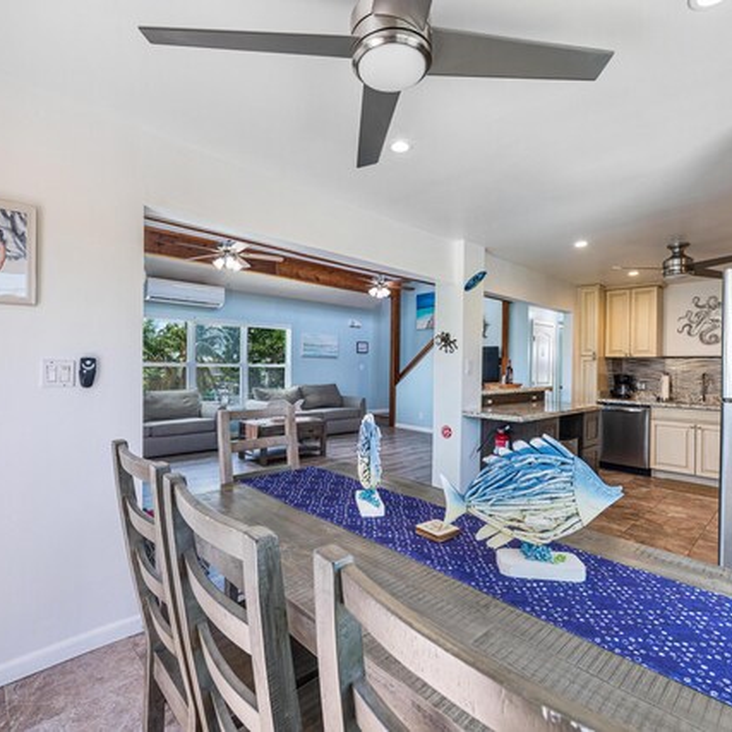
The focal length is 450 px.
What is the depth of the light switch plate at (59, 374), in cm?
192.4
